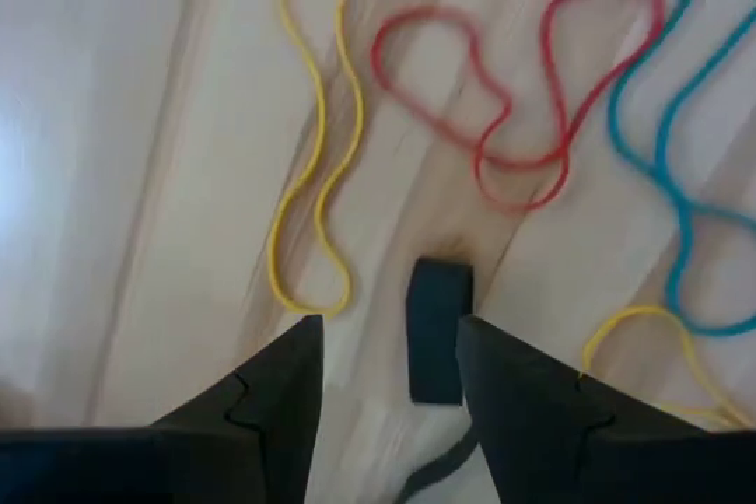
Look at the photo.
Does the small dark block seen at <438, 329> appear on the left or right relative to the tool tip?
Right
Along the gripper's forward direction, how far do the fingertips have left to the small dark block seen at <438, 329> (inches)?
About 1.9 in
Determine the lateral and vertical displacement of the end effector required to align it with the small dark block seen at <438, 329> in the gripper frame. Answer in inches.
Right: 0.8 in; down: 1.0 in
